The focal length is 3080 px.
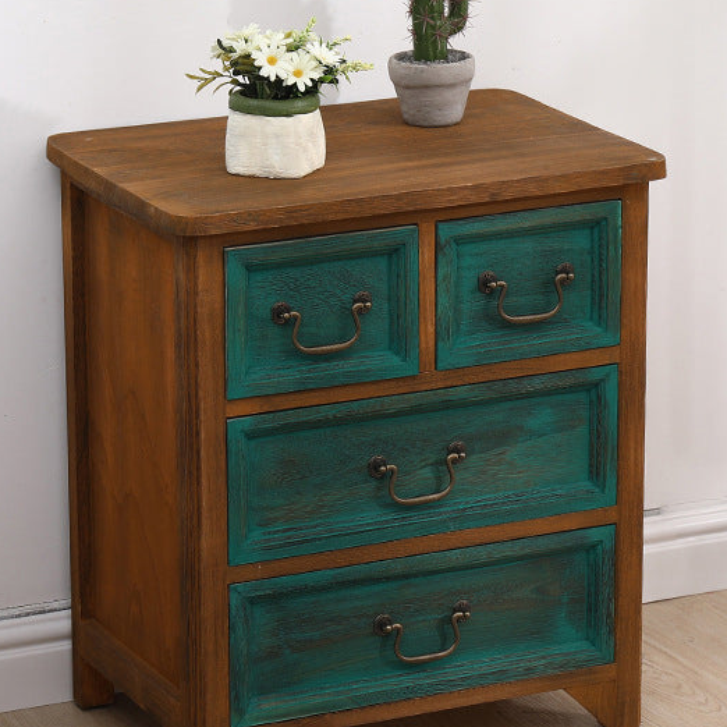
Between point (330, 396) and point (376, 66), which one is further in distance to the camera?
point (376, 66)

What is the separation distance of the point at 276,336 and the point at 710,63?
4.23ft

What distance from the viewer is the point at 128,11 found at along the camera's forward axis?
4.01m

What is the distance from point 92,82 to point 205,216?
71 centimetres

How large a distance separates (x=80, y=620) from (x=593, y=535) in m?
0.75

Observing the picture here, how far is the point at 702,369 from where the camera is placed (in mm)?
4790

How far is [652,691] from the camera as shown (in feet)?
14.2

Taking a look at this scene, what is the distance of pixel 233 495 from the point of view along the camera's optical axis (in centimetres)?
359

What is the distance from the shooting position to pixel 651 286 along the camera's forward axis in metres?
4.66

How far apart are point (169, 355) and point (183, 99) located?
598 millimetres

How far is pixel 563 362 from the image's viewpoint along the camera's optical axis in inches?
151

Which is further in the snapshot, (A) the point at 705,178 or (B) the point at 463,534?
(A) the point at 705,178

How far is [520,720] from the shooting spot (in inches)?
165

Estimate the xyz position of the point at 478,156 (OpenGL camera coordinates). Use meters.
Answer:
(0.14, 0.25, -3.76)

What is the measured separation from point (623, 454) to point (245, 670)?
0.59 m

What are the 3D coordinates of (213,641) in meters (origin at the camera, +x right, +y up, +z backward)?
(-0.18, -0.33, -3.65)

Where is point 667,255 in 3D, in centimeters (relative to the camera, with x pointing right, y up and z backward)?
(46, 16, -467)

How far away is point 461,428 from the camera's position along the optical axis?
149 inches

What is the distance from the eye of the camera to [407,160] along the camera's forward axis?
3.73 metres

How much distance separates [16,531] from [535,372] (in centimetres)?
83

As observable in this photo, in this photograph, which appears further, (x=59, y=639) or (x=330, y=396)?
(x=59, y=639)
